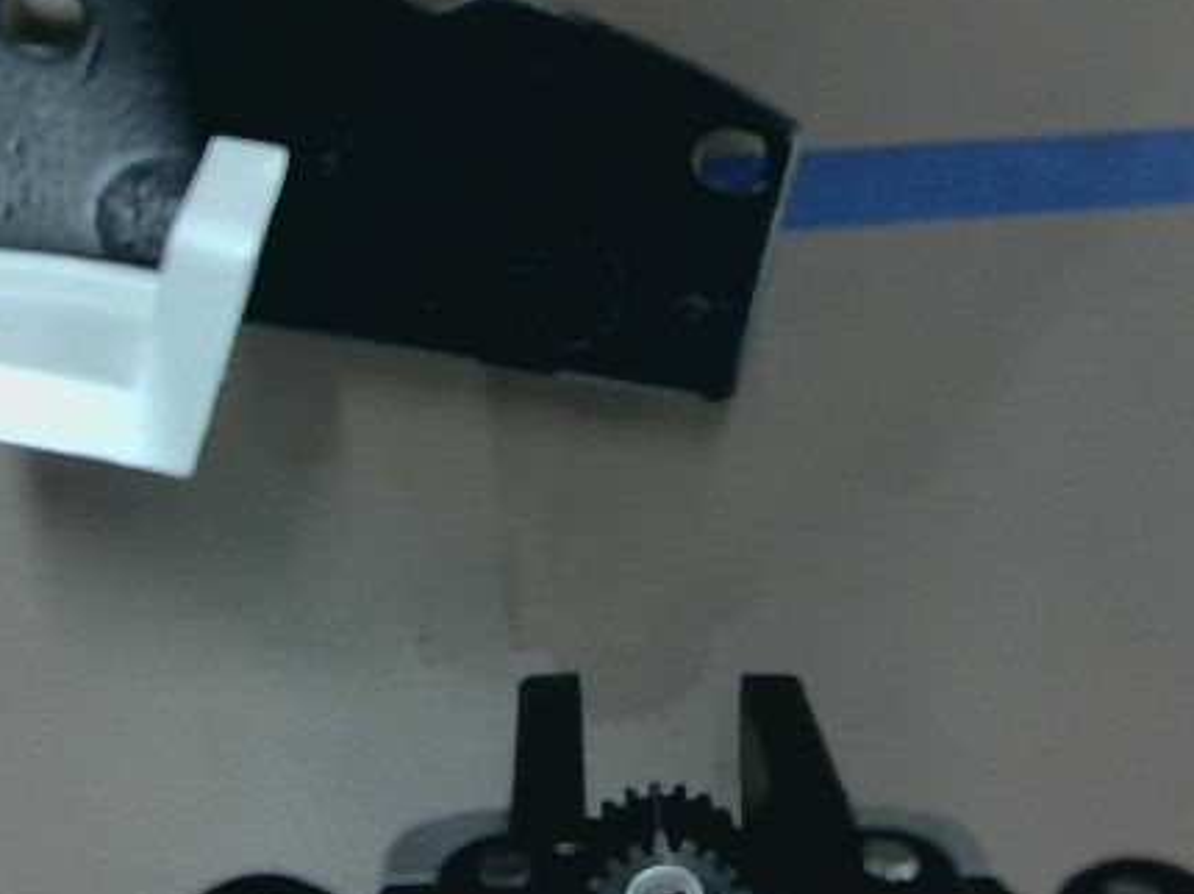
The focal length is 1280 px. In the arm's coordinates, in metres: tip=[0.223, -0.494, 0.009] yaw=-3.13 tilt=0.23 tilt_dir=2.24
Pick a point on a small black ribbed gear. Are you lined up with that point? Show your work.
Small black ribbed gear: pixel (653, 831)
Spot straight below the gripper: (659, 756)
Error right in the image ≈ -0.005 m
Error up in the image ≈ 0.006 m, ignoring height (the point only appears below the landing spot because of the viewpoint)
Image right, in the arm's axes = (cos(yaw), sin(yaw)) = (cos(-3.13), sin(-3.13)) = (-1.000, -0.012)
Image up, in the arm's axes = (-sin(yaw), cos(yaw)) = (0.012, -1.000)
Move = error right × image right + error up × image up = -0.005 × (-1.000, -0.012) + 0.006 × (0.012, -1.000) = (0.005, -0.006) m
New position = tip + move = (0.223, -0.494) + (0.005, -0.006) = (0.228, -0.500) m
Length of the move = √(0.005² + (-0.006)²) = 0.008 m
Lined up (within 0.02 m)? 0.008 < 0.02, so yes
